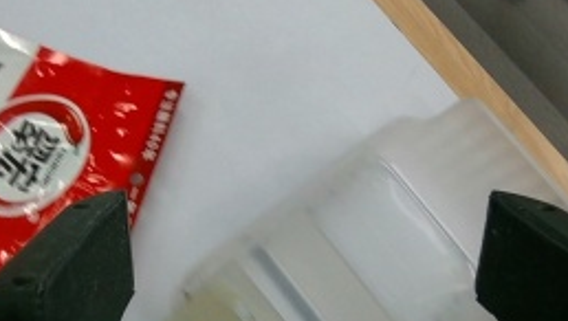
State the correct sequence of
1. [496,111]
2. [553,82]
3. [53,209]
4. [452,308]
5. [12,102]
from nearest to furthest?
[53,209]
[12,102]
[452,308]
[496,111]
[553,82]

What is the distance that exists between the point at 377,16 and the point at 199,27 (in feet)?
0.582

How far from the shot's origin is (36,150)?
0.278m

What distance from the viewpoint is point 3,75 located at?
292 mm

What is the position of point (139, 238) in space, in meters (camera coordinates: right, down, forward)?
(-0.087, 0.047, 0.283)

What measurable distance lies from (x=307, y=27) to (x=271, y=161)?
14.0cm

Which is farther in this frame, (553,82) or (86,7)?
(553,82)

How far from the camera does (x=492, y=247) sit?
0.096 meters

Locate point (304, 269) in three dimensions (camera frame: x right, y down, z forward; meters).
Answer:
(0.014, 0.072, 0.314)

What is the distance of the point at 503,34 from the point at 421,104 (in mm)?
1406

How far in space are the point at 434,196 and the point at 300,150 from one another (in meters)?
0.109

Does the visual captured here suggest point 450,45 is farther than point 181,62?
Yes

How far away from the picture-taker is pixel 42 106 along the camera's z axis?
293mm

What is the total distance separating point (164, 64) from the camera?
1.133 feet

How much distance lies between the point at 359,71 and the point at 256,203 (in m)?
0.163

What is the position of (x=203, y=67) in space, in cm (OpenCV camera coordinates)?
(-6.0, -6.9, 35.8)

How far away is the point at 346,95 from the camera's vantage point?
1.309ft

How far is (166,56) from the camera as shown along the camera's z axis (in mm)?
350

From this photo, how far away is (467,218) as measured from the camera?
357 mm

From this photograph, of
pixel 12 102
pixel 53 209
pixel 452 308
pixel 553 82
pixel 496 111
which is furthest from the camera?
pixel 553 82

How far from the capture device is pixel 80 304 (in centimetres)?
7.2

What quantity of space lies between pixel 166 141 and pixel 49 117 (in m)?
0.073

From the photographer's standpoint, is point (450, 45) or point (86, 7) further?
point (450, 45)
